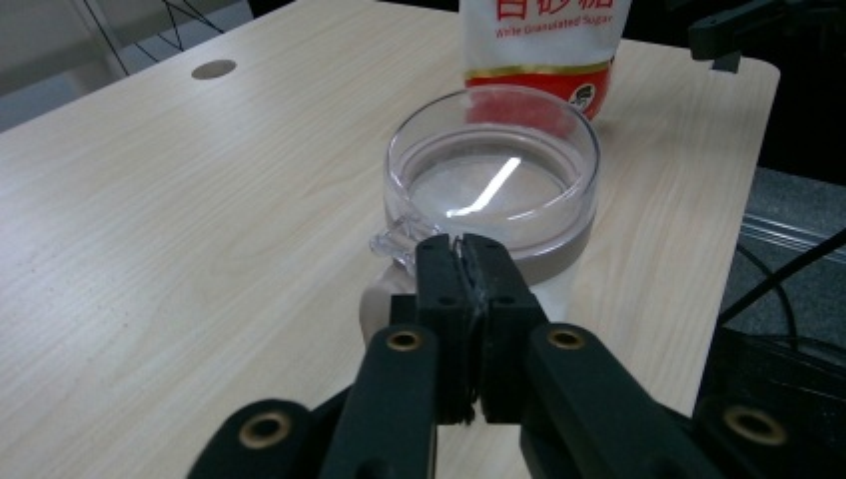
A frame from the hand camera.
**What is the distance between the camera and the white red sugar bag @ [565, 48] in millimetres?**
Roughly 280 millimeters

